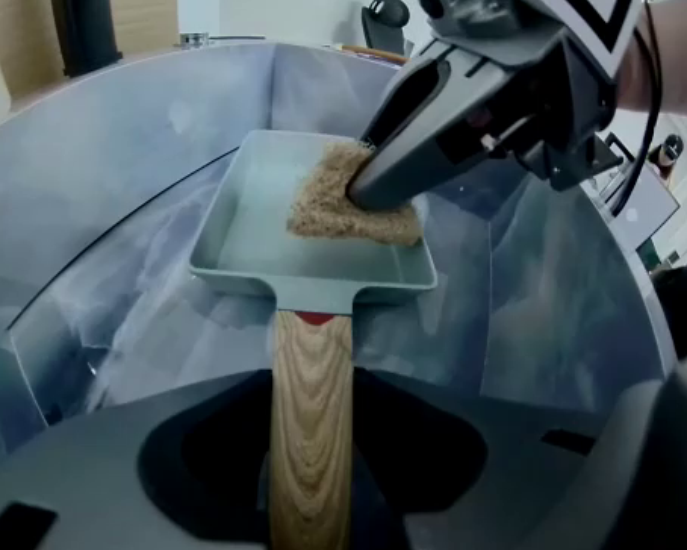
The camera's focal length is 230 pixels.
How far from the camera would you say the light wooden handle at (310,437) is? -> ~6.1 cm
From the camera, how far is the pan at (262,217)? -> ~19.7 cm
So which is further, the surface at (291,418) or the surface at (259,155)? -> The surface at (259,155)
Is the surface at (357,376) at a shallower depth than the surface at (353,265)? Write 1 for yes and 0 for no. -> 1
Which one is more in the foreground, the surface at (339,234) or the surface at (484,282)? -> The surface at (339,234)
